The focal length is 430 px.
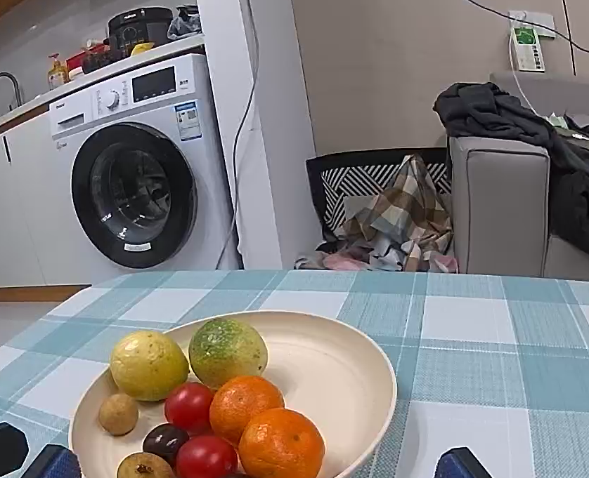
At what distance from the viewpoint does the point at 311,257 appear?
5.023 feet

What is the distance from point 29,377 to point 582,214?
38.44 inches

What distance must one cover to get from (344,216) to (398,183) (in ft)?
0.882

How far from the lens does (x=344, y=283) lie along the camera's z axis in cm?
43.4

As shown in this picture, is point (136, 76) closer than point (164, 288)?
No

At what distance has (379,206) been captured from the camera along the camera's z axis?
1.604m

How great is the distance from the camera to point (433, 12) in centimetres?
166.9

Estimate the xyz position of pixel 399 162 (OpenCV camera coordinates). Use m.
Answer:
(0.402, -0.305, 1.619)

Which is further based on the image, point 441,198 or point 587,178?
point 441,198

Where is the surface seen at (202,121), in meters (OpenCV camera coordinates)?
(-0.261, -0.353, 1.222)

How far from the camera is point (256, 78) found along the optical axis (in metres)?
1.245

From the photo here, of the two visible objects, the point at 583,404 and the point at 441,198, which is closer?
the point at 583,404

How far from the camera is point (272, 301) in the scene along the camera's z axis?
416 millimetres

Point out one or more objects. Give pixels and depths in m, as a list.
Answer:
- cream plate (350,368): 0.273 m
- yellow guava (149,366): 0.254 m
- green citrus (228,352): 0.253 m

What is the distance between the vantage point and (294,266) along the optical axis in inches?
57.29

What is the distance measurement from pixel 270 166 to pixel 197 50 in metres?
0.435

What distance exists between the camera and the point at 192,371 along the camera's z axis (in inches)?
11.07

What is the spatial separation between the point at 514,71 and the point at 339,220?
973 millimetres
